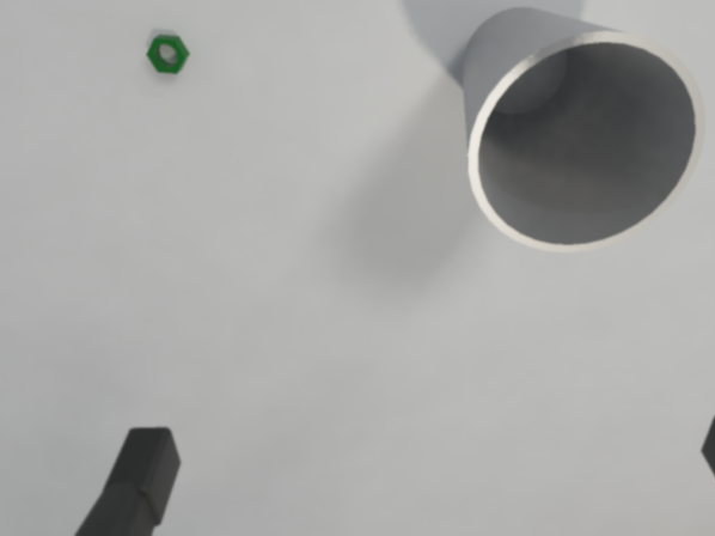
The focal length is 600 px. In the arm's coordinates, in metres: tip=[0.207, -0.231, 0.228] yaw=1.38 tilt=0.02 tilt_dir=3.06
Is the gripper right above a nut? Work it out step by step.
Nut: at (160, 61)
Going straight down, the gripper lands at: (404, 113)
Offset right in the image ≈ -0.116 m
Offset up in the image ≈ 0.031 m
Image right, in the arm's axes = (cos(yaw), sin(yaw)) = (cos(1.38), sin(1.38)) = (0.190, 0.982)
Image up, in the arm's axes = (-sin(yaw), cos(yaw)) = (-0.982, 0.190)
Move = offset right × image right + offset up × image up = -0.116 × (0.190, 0.982) + 0.031 × (-0.982, 0.190) = (-0.052, -0.108) m
Goal = tip + move = (0.207, -0.231) + (-0.052, -0.108) = (0.155, -0.339) m
Distance to move = √((-0.052)² + (-0.108)²) = 0.120 m
Lined up (within 0.02 m)? 0.120 ≥ 0.02, so no
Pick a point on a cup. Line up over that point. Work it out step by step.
Cup: at (575, 128)
Going straight down, the gripper lands at: (404, 113)
Offset right in the image ≈ 0.076 m
Offset up in the image ≈ 0.004 m
Image right, in the arm's axes = (cos(yaw), sin(yaw)) = (cos(1.38), sin(1.38)) = (0.190, 0.982)
Image up, in the arm's axes = (-sin(yaw), cos(yaw)) = (-0.982, 0.190)
Move = offset right × image right + offset up × image up = 0.076 × (0.190, 0.982) + 0.004 × (-0.982, 0.190) = (0.011, 0.075) m
Goal = tip + move = (0.207, -0.231) + (0.011, 0.075) = (0.218, -0.156) m
Distance to move = √(0.011² + 0.075²) = 0.076 m
Lined up already (within 0.02 m)? 0.076 ≥ 0.02, so no
